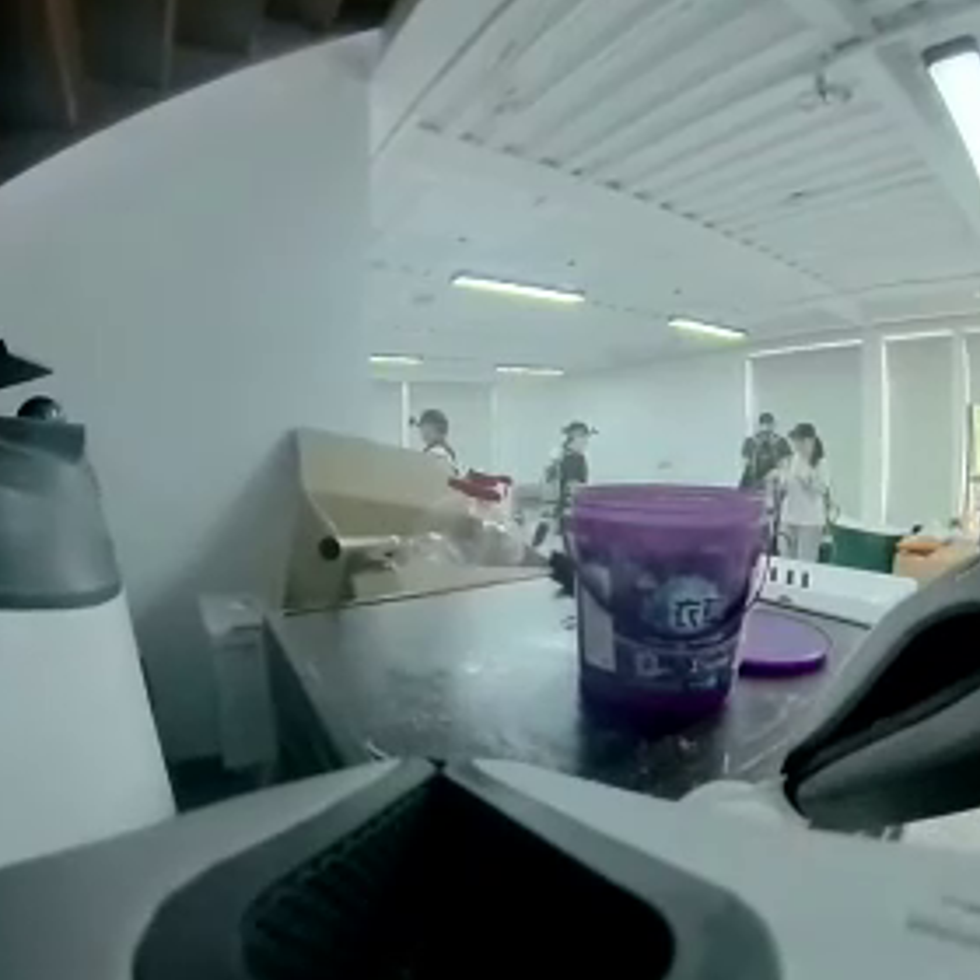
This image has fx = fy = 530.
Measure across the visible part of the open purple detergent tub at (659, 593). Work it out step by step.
Real size ≈ 12.9 cm
Opposite edges: (575, 603), (747, 603)
Apparent size = 747 - 575 = 172 px
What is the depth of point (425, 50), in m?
1.41
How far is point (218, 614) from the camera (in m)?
1.14
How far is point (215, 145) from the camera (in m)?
1.28
